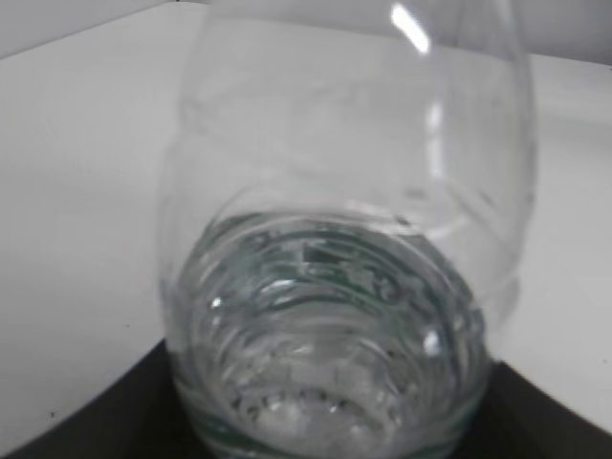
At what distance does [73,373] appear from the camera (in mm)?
153

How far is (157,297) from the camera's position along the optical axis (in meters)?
0.182

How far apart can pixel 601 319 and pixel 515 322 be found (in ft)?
0.113

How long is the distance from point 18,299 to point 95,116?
0.159 meters

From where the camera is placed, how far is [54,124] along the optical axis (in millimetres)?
287

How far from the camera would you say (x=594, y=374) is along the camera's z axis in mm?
165

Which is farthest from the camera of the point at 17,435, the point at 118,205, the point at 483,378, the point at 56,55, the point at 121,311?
the point at 56,55

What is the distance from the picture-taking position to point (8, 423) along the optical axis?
0.451ft

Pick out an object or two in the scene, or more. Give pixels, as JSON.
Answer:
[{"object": "bottle", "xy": [344, 239]}]

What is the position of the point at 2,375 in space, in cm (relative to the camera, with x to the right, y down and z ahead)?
(-9.6, 5.1, 15.0)

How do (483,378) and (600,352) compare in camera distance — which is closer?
(483,378)

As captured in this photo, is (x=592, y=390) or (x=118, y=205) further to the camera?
(x=118, y=205)

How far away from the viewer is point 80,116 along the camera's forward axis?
299mm

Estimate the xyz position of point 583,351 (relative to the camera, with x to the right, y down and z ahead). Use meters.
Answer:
(0.101, 0.050, 0.173)

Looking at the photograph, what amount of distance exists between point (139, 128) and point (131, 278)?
0.441 feet

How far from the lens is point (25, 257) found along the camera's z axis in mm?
193

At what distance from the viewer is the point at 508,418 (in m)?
0.076

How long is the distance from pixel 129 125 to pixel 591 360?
0.269 meters
